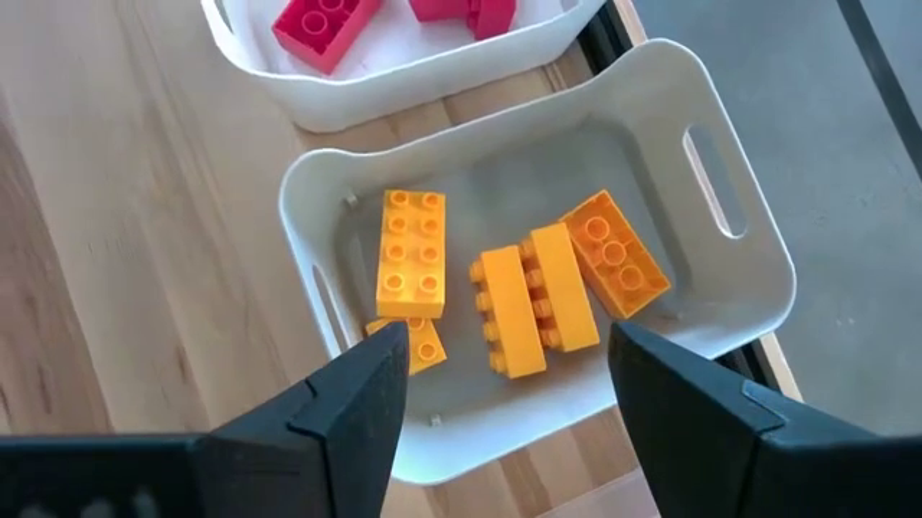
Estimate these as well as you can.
To bring the jaws onto the red block seen at (319,26) vertically in the wrist view, the gripper should travel 8.7 cm up.
To line up with the orange block seen at (427,351), the gripper must shift left.
From the fingertips, the distance to the yellow-orange block seen at (620,268) comes to 16.4 cm.
Aligning the TCP with the red block seen at (319,26) requires a shift to the left.
From the wrist cam's viewpoint, getting the tool on the orange block seen at (427,351) means going down.
Measured from the fingertips, the small yellow-orange plastic brick seen at (497,275) is 12.5 cm away.
